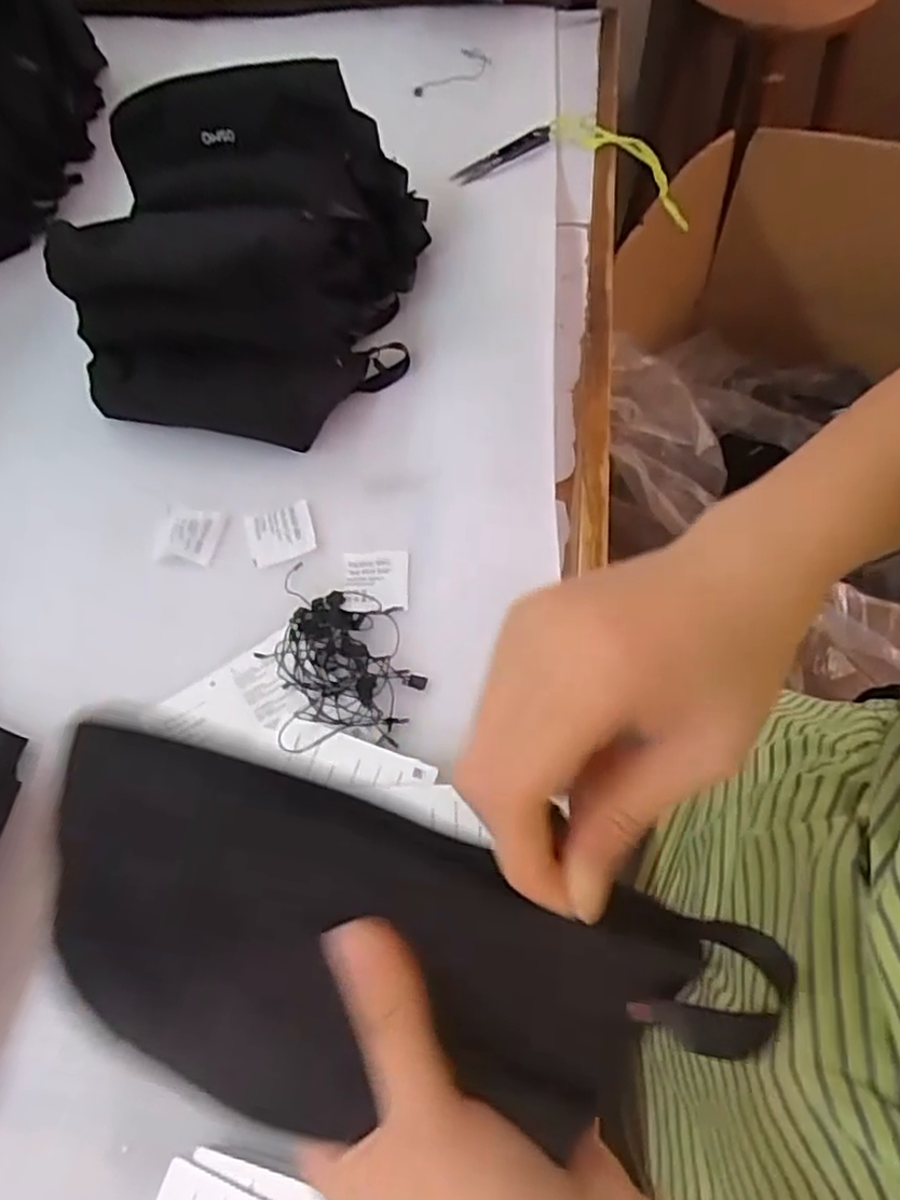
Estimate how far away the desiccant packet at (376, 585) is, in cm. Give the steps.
Endpoints: (343, 581), (409, 581)
Real span: about 3.9 cm
Apparent span = 409 - 343 = 66 px
Focal length: about 760 px
Distance = focal length * real span / apparent span = 760 * 3.9 / 66 = 44.9 cm
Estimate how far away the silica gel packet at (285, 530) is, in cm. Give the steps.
Endpoints: (247, 546), (313, 525)
Real span: about 4.4 cm
Apparent span = sqrt((313 - 247)^2 + (546 - 525)^2) = 69 px
Distance = focal length * real span / apparent span = 760 * 4.4 / 69 = 48.5 cm
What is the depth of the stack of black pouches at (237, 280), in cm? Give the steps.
Endpoints: (294, 60), (294, 451)
Real span: about 26.7 cm
Apparent span = 451 - 60 = 391 px
Distance = focal length * real span / apparent span = 760 * 26.7 / 391 = 51.9 cm
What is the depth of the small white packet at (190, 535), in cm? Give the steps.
Endpoints: (155, 538), (222, 538)
Real span: about 4.1 cm
Apparent span = 222 - 155 = 67 px
Distance = focal length * real span / apparent span = 760 * 4.1 / 67 = 46.5 cm
